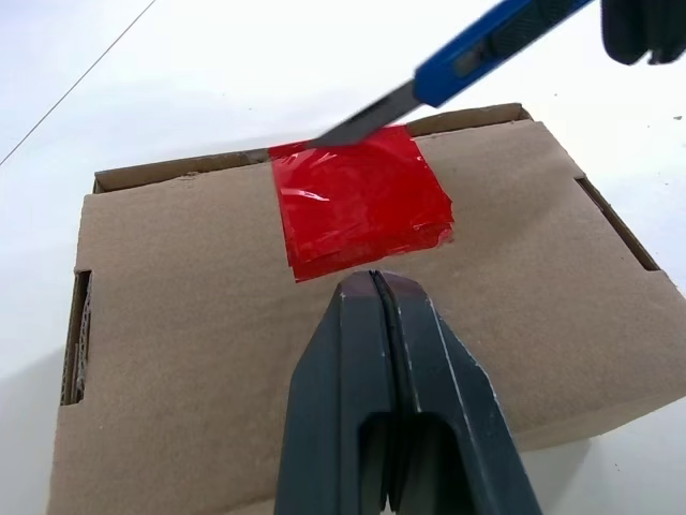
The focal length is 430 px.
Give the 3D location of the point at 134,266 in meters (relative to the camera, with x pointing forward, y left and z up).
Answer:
(0.112, 0.055, -0.002)

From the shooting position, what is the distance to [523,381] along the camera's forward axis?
0.092 metres

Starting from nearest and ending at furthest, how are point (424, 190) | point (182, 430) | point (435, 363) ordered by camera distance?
point (435, 363), point (182, 430), point (424, 190)

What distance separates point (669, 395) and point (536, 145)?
0.267 feet

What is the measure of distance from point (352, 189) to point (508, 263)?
1.89 inches

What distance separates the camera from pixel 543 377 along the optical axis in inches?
3.65

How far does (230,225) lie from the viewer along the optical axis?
12.0 cm

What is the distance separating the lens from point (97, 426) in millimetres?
89

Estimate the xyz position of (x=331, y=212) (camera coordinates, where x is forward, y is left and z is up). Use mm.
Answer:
(120, 3, 13)

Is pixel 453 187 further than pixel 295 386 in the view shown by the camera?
Yes

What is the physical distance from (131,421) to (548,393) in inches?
3.50

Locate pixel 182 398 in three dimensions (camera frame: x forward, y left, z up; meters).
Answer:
(0.092, 0.035, -0.030)

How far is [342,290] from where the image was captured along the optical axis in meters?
0.091

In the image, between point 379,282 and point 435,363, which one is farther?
point 379,282

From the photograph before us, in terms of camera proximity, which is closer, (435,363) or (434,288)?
(435,363)

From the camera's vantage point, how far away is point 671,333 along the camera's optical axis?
9.8cm

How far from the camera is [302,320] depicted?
0.103m

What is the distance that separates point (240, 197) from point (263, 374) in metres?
0.055

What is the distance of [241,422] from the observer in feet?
0.290

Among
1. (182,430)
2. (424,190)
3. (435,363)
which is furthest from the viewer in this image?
(424,190)

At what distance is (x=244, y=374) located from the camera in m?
0.095

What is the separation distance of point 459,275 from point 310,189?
0.049 m

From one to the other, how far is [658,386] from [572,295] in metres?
0.026
